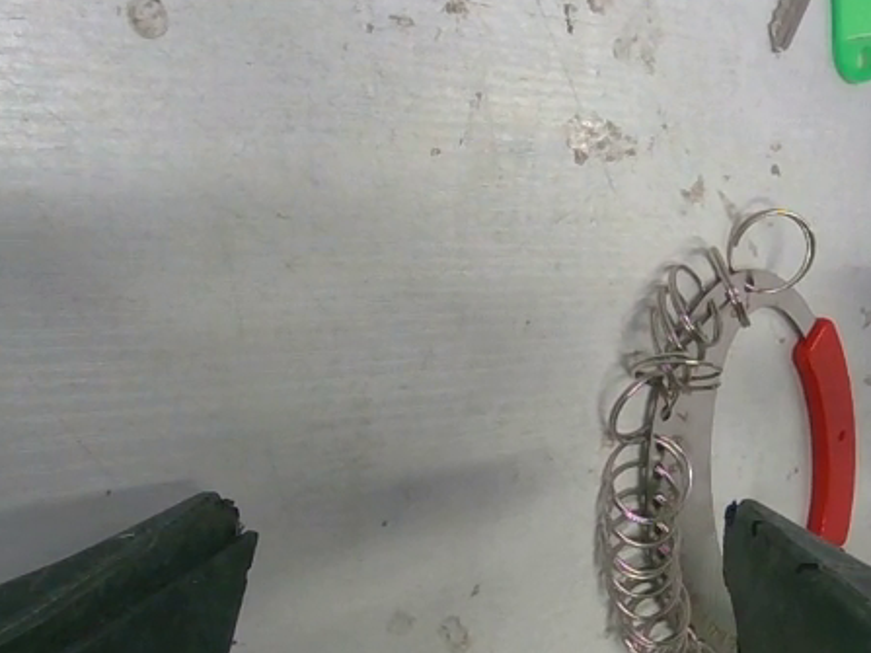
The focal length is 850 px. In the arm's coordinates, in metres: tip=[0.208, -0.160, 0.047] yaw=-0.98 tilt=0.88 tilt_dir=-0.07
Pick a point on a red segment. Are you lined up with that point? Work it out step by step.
Red segment: at (819, 353)
Where the gripper would land if lowered vertically: (372, 460)
Offset right in the picture ≈ 0.149 m
Offset up in the picture ≈ 0.011 m
Picture right, in the arm's axes = (cos(yaw), sin(yaw)) = (cos(-0.98), sin(-0.98)) = (0.557, -0.830)
Picture up, in the arm's axes = (-sin(yaw), cos(yaw)) = (0.830, 0.557)
Move = offset right * picture right + offset up * picture up = 0.149 * (0.557, -0.830) + 0.011 * (0.830, 0.557) = (0.092, -0.118) m
New position = tip + move = (0.208, -0.160) + (0.092, -0.118) = (0.300, -0.278) m
Distance to move = sqrt(0.092^2 + (-0.118)^2) = 0.150 m
Lined up (within 0.02 m)? 0.150 >= 0.02, so no
